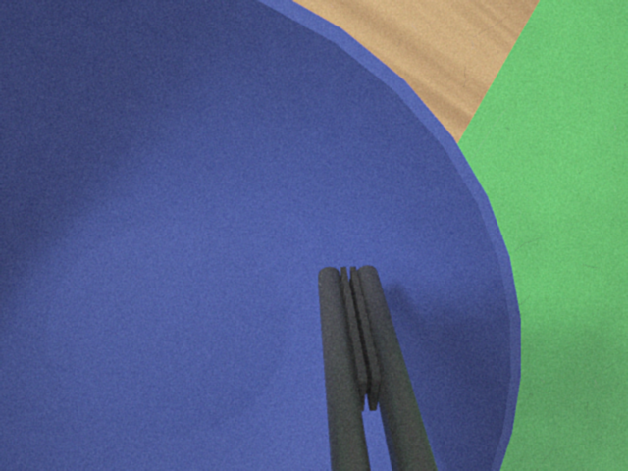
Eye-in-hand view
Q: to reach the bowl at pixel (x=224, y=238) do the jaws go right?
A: No
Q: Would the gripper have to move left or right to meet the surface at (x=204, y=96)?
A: Left
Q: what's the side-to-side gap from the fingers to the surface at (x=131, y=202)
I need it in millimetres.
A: Left 63 mm
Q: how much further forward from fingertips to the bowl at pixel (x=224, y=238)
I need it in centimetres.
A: ~3.0 cm
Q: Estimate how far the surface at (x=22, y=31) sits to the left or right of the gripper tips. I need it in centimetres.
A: Left 6.5 cm
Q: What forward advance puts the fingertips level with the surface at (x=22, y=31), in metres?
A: ~0.012 m
